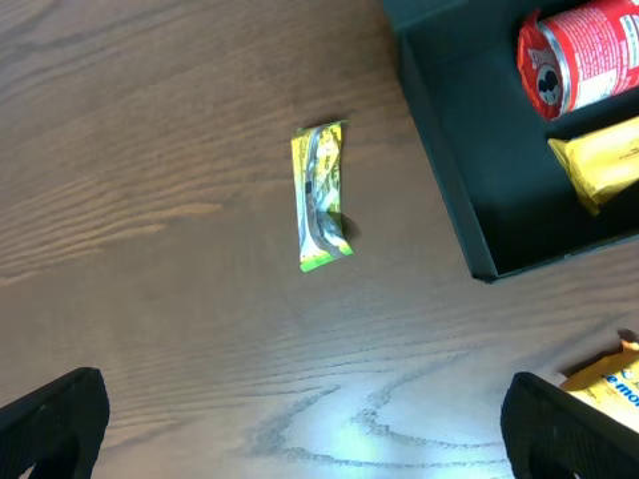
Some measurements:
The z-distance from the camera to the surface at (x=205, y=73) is 16 in.
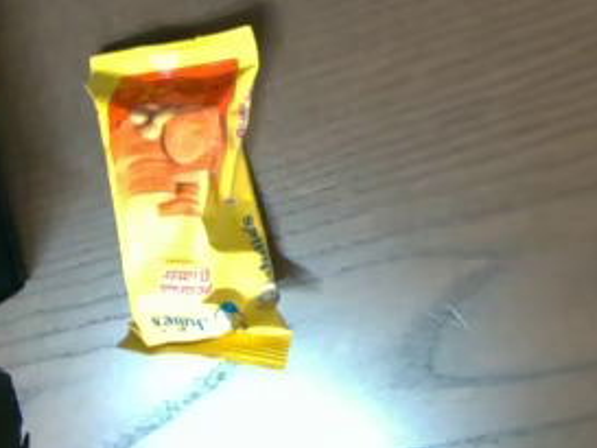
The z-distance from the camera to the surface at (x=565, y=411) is 11 in.
